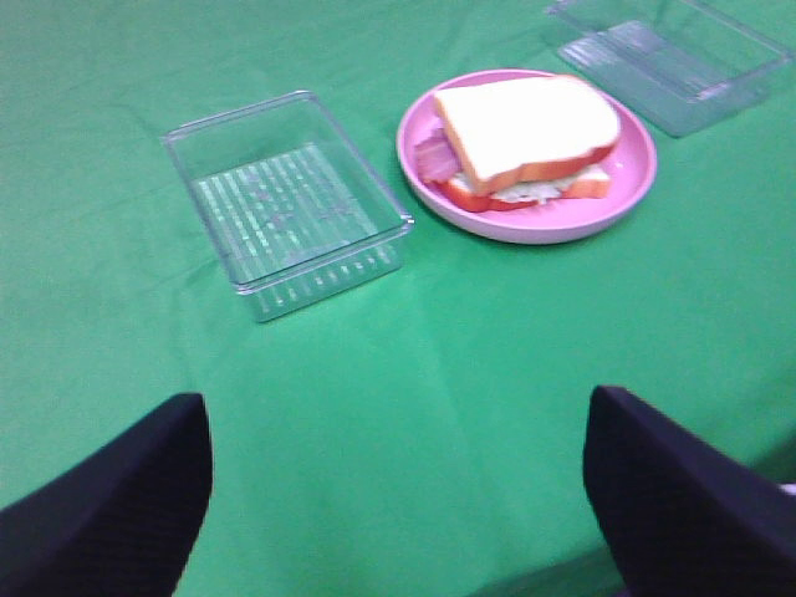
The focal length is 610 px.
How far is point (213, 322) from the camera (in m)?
0.44
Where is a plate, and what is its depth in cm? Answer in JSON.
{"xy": [562, 220], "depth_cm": 49.1}
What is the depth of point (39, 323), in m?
0.44
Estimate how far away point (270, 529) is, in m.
0.35
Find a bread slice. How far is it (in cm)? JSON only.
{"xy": [515, 131], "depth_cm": 49.3}
